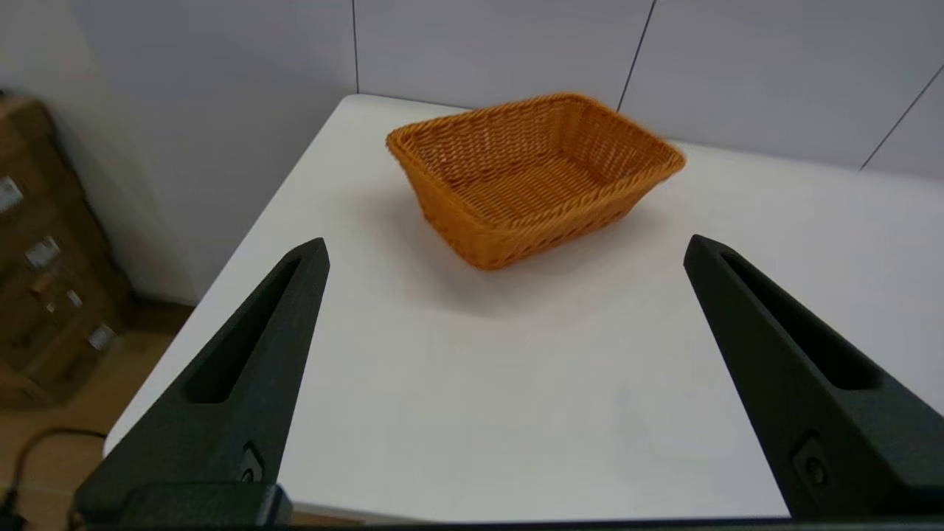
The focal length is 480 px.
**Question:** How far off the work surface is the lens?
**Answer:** It's 33.3 cm up.

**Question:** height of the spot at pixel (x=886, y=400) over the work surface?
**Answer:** It's 27.8 cm up.

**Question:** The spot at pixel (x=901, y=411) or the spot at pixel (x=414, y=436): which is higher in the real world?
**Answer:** The spot at pixel (x=901, y=411) is higher.

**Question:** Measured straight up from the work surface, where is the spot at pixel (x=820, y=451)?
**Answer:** It's 26.8 cm up.

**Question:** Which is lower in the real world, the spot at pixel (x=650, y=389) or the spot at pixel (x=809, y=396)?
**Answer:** It's the spot at pixel (x=650, y=389).

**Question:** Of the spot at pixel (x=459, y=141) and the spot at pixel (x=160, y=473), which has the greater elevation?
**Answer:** It's the spot at pixel (x=160, y=473).

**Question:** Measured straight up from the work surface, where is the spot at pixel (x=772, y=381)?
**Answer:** It's 26.5 cm up.

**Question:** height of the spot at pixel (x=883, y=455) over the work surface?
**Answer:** It's 27.9 cm up.

